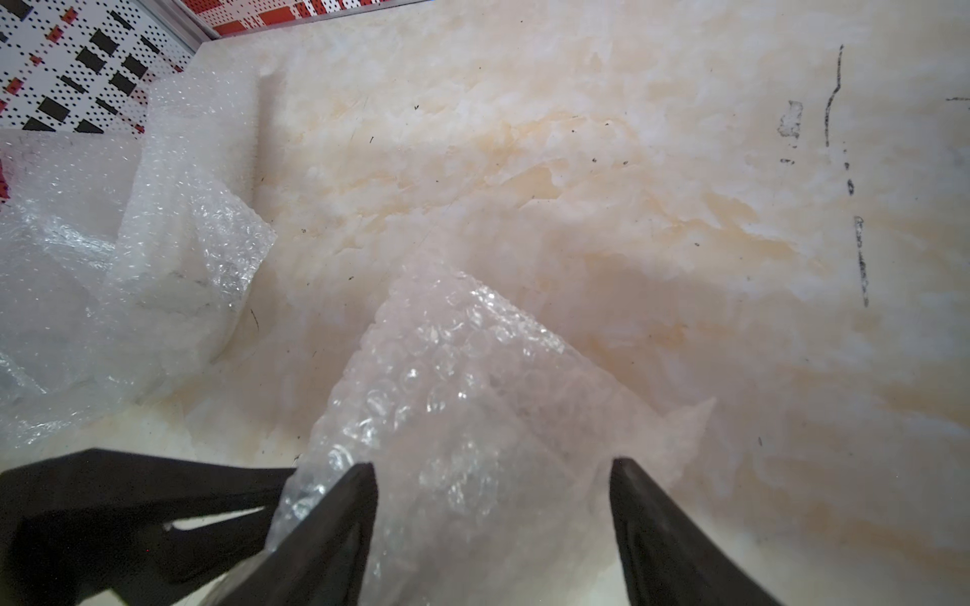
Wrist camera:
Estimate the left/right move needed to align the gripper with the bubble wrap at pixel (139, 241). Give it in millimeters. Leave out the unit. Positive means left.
261

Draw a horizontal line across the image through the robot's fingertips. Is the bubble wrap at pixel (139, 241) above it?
yes

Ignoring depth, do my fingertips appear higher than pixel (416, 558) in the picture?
yes

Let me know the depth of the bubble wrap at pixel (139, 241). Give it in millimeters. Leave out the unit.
251

